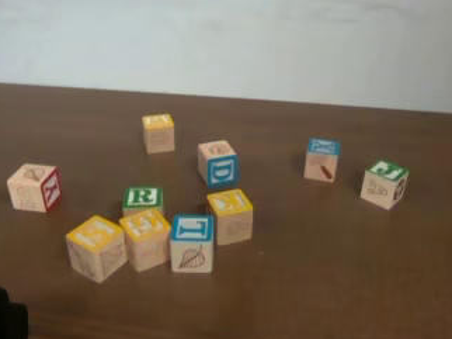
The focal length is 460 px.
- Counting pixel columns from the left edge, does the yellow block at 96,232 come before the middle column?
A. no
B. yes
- B.
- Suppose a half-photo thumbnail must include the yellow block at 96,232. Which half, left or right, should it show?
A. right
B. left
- B.
